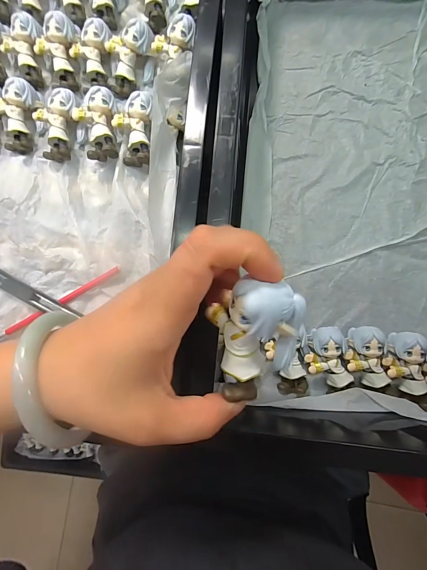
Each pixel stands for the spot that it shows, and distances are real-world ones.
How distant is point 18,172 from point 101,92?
110 millimetres

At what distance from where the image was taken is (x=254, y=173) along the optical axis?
0.288 meters

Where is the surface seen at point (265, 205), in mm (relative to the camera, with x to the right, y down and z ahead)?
(52, -79, 287)

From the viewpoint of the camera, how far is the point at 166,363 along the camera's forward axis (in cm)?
12.4

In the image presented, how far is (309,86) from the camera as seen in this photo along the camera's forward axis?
0.956 feet

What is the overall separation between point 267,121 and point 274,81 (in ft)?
0.144

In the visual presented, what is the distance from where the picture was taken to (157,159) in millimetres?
246

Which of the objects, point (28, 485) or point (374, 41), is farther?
point (28, 485)

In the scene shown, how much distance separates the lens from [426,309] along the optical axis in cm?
26.7

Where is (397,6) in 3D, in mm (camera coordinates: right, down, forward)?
(182, -275, 286)

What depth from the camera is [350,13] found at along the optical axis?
0.963 feet

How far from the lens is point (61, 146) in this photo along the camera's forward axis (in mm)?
264

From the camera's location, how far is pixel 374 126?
0.930ft

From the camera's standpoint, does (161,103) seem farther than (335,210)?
No

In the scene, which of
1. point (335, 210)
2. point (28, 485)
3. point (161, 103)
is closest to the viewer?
point (161, 103)

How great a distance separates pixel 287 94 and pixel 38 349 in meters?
0.316

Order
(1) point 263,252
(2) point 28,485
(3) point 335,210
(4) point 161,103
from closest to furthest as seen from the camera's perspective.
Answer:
(1) point 263,252 → (4) point 161,103 → (3) point 335,210 → (2) point 28,485

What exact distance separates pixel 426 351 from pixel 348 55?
0.291 m

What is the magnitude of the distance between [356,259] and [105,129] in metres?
0.257

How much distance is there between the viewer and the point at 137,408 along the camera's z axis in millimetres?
116

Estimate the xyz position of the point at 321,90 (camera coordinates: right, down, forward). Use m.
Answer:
(0.108, -0.194, 0.290)

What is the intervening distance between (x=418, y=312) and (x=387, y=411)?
3.77 inches

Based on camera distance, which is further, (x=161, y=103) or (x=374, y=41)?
(x=374, y=41)
